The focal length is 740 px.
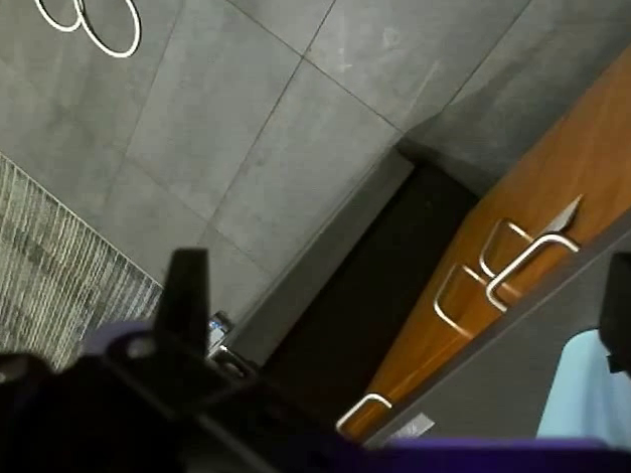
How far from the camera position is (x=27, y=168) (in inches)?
87.85

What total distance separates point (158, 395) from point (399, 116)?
146.9cm

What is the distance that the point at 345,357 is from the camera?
1.123 m

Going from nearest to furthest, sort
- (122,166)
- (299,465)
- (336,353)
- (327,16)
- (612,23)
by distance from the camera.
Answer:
1. (299,465)
2. (336,353)
3. (612,23)
4. (327,16)
5. (122,166)

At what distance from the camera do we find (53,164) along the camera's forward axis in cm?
216.0

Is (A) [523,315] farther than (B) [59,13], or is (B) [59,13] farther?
(B) [59,13]

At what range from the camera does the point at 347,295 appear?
3.917 feet

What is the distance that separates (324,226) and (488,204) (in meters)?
0.279

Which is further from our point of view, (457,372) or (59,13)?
(59,13)

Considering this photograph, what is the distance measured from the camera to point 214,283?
6.906ft

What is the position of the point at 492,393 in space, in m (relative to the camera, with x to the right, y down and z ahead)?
(0.143, 0.127, 0.615)

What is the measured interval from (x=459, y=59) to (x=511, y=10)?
136 mm

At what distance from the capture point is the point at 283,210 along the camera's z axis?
1.830m

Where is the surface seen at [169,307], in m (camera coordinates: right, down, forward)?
(-0.026, 0.012, 0.130)

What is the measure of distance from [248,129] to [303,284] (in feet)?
2.199

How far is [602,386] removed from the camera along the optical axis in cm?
49.3

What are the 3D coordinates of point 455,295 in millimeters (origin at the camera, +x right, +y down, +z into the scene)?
(158, 66, 857)

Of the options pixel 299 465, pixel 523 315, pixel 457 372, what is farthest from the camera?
pixel 457 372

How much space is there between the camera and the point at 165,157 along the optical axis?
192.3 cm

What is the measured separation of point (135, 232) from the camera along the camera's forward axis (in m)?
2.150

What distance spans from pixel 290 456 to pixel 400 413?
61.0 cm

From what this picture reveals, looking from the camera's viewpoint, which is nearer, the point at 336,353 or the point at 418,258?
the point at 336,353

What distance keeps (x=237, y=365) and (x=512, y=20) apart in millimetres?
785
